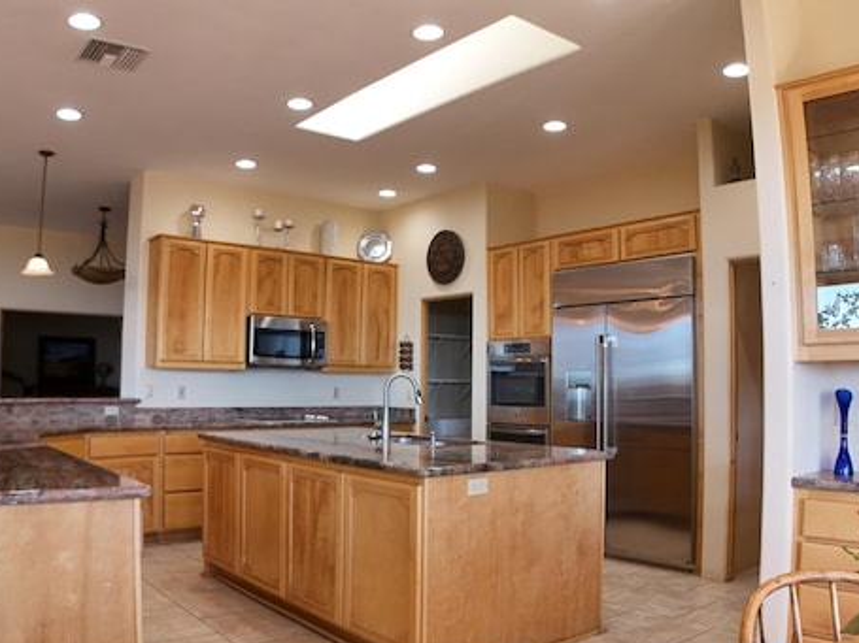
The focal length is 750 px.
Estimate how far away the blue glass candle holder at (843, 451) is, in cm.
302.5
